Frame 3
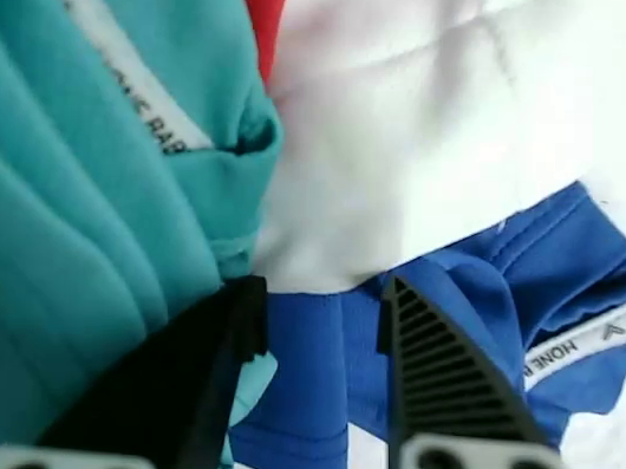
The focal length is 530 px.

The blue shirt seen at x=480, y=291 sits 0.14 m from the camera.
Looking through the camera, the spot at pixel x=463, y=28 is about 0.11 m away.
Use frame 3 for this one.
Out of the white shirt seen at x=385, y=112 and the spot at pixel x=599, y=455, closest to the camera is the white shirt seen at x=385, y=112.
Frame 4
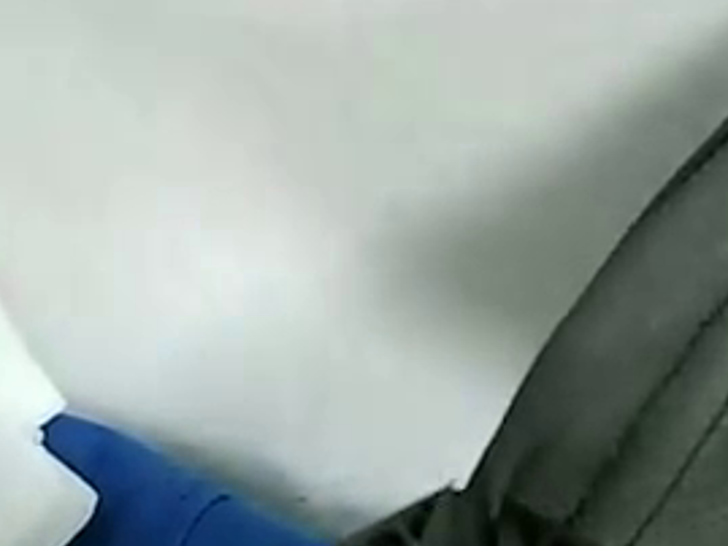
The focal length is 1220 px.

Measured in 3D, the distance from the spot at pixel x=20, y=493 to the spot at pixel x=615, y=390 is 0.09 m.
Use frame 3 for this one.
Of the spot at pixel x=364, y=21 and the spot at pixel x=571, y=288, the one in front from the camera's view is the spot at pixel x=364, y=21.
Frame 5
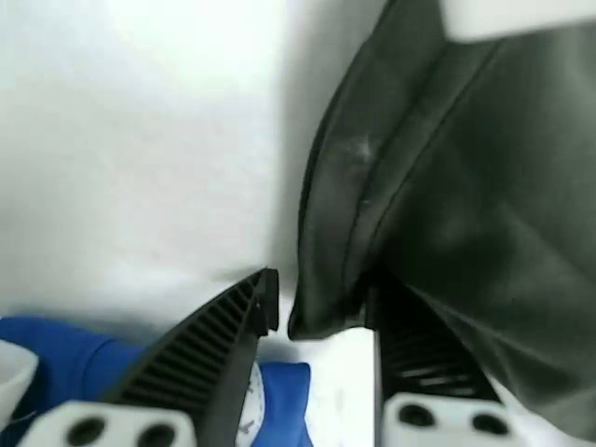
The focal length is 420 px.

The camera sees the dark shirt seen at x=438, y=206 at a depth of 0.12 m.
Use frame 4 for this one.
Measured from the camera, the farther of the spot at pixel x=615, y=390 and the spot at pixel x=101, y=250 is the spot at pixel x=101, y=250.
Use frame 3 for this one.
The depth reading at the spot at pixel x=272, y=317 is 0.14 m.
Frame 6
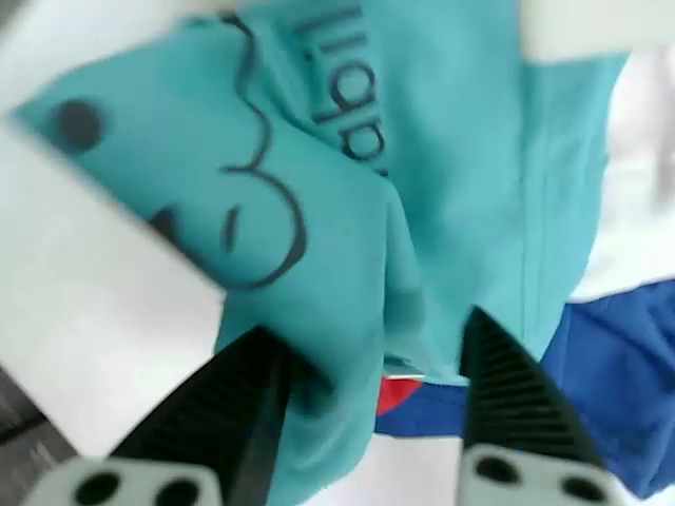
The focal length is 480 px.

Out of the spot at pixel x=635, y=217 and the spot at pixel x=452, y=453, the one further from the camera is the spot at pixel x=452, y=453.
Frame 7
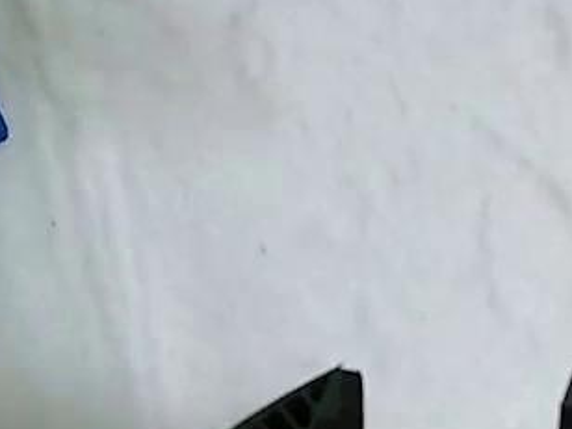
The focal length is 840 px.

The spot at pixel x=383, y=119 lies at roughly 0.21 m from the camera.
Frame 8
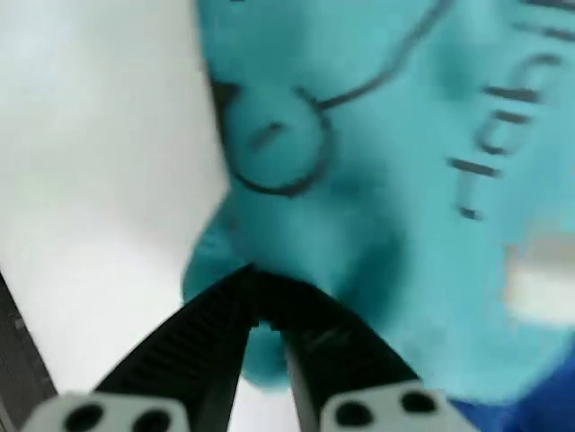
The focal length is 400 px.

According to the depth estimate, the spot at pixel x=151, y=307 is 0.22 m from the camera.
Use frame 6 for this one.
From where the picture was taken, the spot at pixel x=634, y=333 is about 0.19 m away.
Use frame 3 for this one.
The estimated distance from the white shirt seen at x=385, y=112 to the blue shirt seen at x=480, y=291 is 0.05 m.
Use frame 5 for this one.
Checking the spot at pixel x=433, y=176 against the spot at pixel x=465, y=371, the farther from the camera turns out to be the spot at pixel x=433, y=176.
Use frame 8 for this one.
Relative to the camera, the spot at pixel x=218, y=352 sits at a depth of 0.09 m.
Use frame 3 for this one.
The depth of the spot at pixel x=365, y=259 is 0.12 m.
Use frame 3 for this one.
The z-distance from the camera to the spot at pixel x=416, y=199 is 0.12 m.
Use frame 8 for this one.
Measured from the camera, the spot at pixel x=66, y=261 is 0.22 m away.
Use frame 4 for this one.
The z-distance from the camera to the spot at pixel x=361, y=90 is 0.20 m.
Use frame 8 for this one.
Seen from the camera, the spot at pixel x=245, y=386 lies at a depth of 0.22 m.
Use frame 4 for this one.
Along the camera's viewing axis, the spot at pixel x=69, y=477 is 0.19 m out.
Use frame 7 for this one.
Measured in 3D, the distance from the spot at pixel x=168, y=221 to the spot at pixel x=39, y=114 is 0.04 m.
